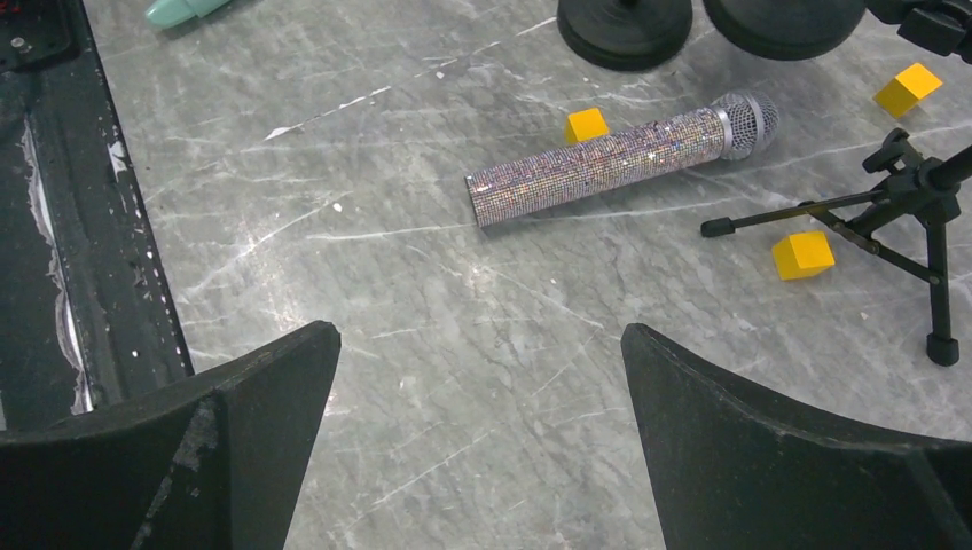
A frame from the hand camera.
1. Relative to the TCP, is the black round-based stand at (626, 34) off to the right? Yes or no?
yes
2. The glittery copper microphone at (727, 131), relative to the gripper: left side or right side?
right
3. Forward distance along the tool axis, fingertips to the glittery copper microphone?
0.221 m
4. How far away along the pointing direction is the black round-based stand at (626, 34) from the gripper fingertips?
0.333 m
